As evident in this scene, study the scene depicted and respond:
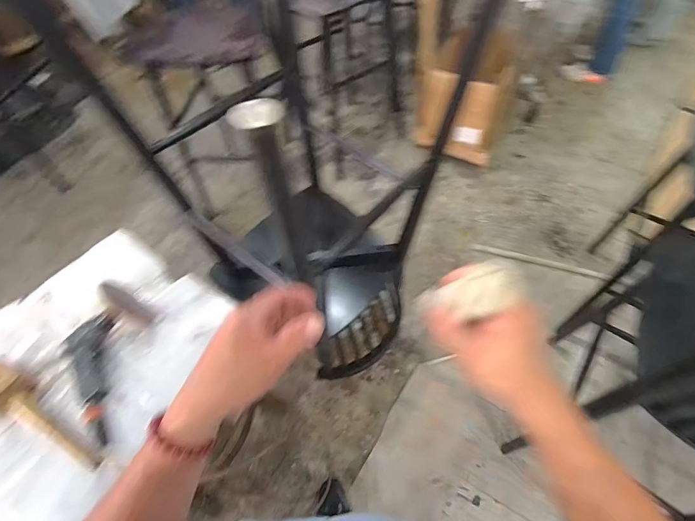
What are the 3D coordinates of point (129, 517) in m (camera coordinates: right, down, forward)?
(-0.165, 0.198, 0.321)

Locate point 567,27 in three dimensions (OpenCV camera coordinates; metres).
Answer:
(1.037, -1.093, 1.727)

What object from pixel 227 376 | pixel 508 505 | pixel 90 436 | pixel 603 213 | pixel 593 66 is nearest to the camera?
pixel 227 376

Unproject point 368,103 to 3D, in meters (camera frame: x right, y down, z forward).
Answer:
(0.121, -0.814, 2.020)

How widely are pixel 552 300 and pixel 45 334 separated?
157.5cm

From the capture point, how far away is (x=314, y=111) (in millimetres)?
1928

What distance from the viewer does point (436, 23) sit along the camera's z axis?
5.358 feet

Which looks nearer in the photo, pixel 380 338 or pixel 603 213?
pixel 380 338

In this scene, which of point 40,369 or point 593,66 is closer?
point 40,369

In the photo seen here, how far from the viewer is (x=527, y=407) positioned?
321 millimetres

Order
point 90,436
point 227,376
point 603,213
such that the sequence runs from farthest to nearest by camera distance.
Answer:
point 603,213
point 90,436
point 227,376

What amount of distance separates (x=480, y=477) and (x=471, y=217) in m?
1.064

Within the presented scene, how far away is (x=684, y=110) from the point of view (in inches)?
73.43

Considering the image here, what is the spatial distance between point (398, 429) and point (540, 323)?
0.696 meters

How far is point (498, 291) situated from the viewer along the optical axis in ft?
0.963

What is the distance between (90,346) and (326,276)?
0.513 m

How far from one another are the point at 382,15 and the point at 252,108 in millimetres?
2503

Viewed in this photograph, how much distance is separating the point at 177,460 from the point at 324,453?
1.068 m

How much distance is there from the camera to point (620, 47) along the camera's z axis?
6.881ft

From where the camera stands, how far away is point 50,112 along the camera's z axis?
7.441 ft

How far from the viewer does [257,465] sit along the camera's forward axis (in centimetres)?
125.5

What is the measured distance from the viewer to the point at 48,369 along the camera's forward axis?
2.499ft

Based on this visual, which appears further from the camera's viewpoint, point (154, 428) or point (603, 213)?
point (603, 213)
